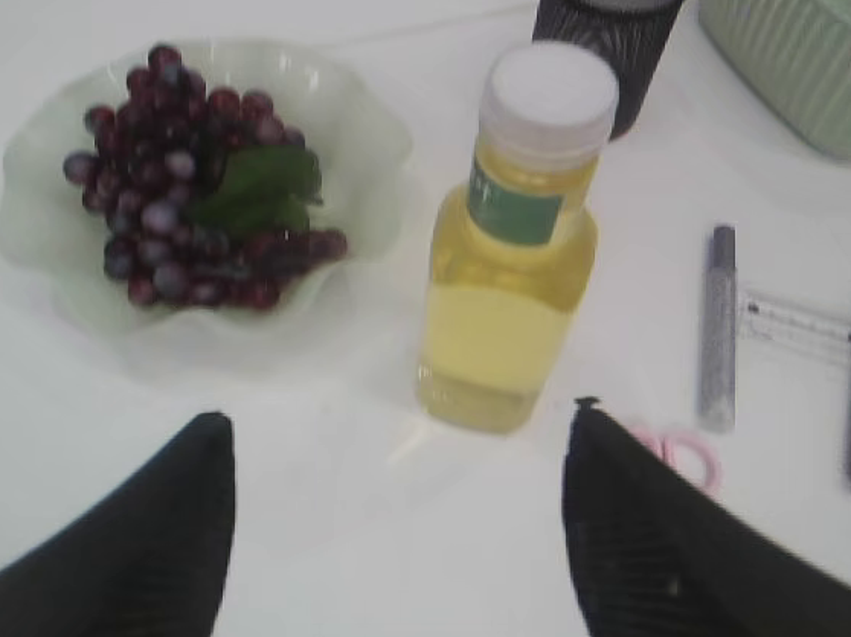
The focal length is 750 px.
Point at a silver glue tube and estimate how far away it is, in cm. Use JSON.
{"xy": [717, 363], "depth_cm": 38.6}
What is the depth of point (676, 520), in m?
0.085
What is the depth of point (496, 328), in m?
0.282
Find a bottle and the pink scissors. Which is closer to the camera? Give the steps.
Bottle: at (514, 238), depth: about 25.3 cm
Pink scissors: at (664, 442), depth: about 36.9 cm
Comparison: 25.3 < 36.9
Answer: bottle
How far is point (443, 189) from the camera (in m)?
0.462
